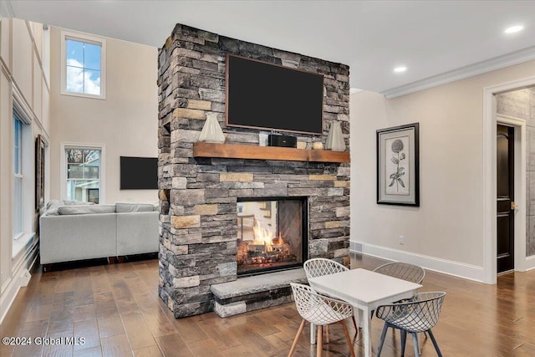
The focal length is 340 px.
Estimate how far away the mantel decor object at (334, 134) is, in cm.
403.5
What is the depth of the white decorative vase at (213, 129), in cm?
320.7
